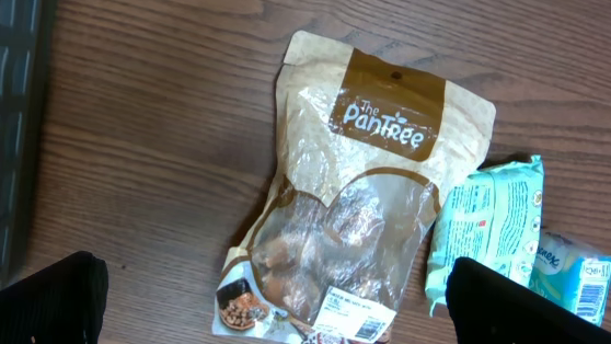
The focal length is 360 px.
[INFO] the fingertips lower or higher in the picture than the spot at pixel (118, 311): Higher.
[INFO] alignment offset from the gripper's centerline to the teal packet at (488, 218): 6.1 inches to the right and 3.4 inches down.
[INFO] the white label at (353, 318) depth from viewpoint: 9.8 inches.
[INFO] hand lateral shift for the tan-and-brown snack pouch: 2.9 inches to the right.
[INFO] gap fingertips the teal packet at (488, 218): 8.8 inches.
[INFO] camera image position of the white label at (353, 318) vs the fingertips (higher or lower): Lower.
